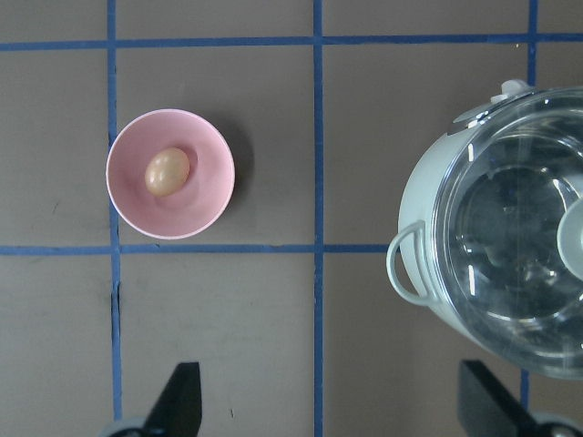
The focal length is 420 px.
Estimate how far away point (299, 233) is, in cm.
49.0
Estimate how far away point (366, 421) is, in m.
0.495
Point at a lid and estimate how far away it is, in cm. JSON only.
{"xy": [508, 188], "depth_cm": 44.0}
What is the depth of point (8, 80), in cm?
49.3
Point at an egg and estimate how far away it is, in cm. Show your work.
Position in the image: (168, 167)
Edges: (167, 148), (167, 195)
Apparent span = 195 - 148 = 47 px
Physical span ≈ 5.1 cm
Distance = focal length × physical span / apparent span = 420 × 5.1 / 47 = 45.6 cm
